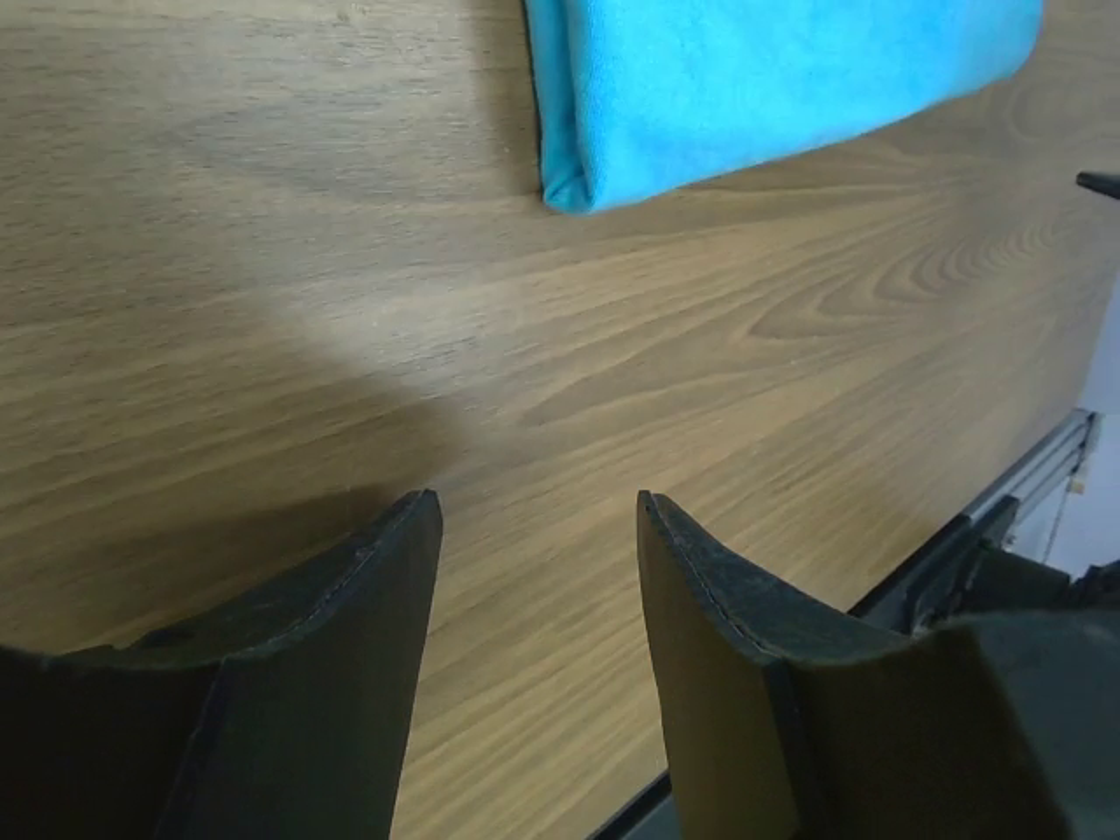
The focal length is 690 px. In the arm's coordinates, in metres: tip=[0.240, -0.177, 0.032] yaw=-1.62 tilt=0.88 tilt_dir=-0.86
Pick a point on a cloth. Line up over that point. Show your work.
Cloth: pixel (662, 95)
Where the gripper would land: (473, 471)
Offset right in the image: about 0.039 m
Offset up in the image: about 0.084 m
Image right, in the arm's axes = (cos(yaw), sin(yaw)) = (cos(-1.62), sin(-1.62)) = (-0.049, -0.999)
Image up, in the arm's axes = (-sin(yaw), cos(yaw)) = (0.999, -0.049)
Move = offset right * image right + offset up * image up = 0.039 * (-0.049, -0.999) + 0.084 * (0.999, -0.049) = (0.082, -0.043) m
Goal = tip + move = (0.240, -0.177) + (0.082, -0.043) = (0.322, -0.220) m
Length of the move = sqrt(0.082^2 + (-0.043)^2) = 0.093 m
Lined up before the move (within 0.02 m)? 0.093 >= 0.02, so no
